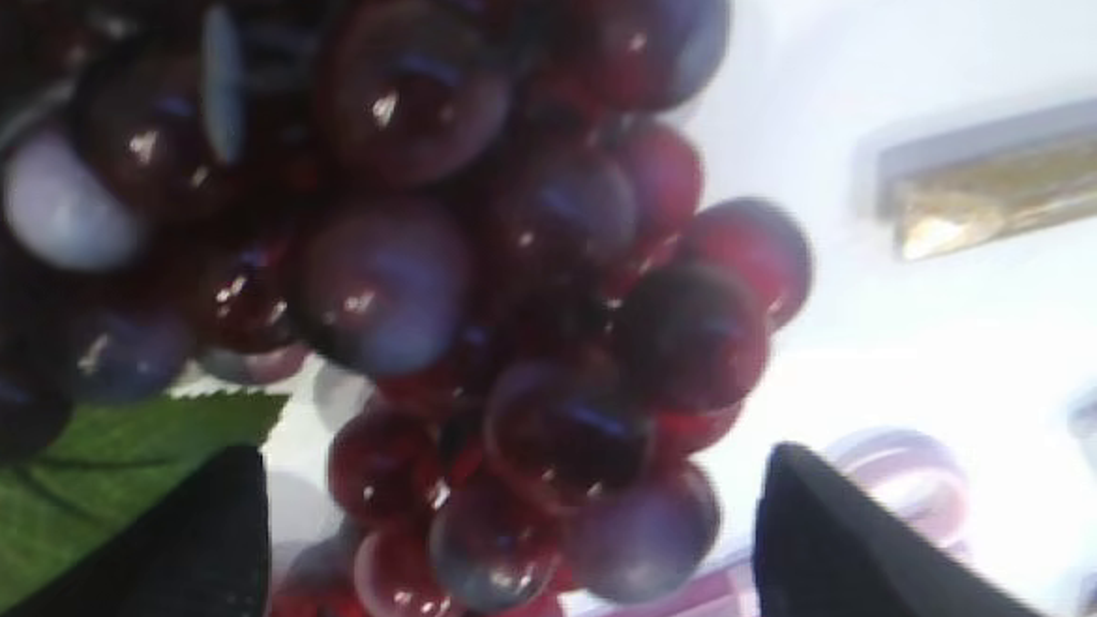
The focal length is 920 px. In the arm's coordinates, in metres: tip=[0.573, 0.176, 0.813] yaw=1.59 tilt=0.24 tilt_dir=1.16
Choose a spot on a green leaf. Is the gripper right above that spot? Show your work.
Green leaf: at (64, 482)
Spot straight below the gripper: (515, 508)
Offset right in the image ~ -0.059 m
Offset up in the image ~ -0.003 m
Image right, in the arm's axes = (cos(yaw), sin(yaw)) = (cos(1.59), sin(1.59)) = (-0.019, 1.000)
Image up, in the arm's axes = (-sin(yaw), cos(yaw)) = (-1.000, -0.019)
Move = offset right * image right + offset up * image up = -0.059 * (-0.019, 1.000) + (-0.003) * (-1.000, -0.019) = (0.004, -0.059) m
Target = tip + move = (0.573, 0.176) + (0.004, -0.059) = (0.577, 0.117) m
Distance to move = sqrt(0.004**2 + (-0.059)**2) = 0.059 m
Lined up (within 0.02 m)? 0.059 >= 0.02, so no
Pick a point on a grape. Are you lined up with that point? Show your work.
Grape: at (458, 278)
Spot straight below the gripper: (515, 508)
Offset right in the image ~ -0.009 m
Offset up in the image ~ 0.041 m
Image right, in the arm's axes = (cos(yaw), sin(yaw)) = (cos(1.59), sin(1.59)) = (-0.019, 1.000)
Image up, in the arm's axes = (-sin(yaw), cos(yaw)) = (-1.000, -0.019)
Move = offset right * image right + offset up * image up = -0.009 * (-0.019, 1.000) + 0.041 * (-1.000, -0.019) = (-0.041, -0.010) m
Target = tip + move = (0.573, 0.176) + (-0.041, -0.010) = (0.532, 0.166) m
Distance to move = sqrt((-0.041)**2 + (-0.010)**2) = 0.042 m
Lined up (within 0.02 m)? 0.042 >= 0.02, so no
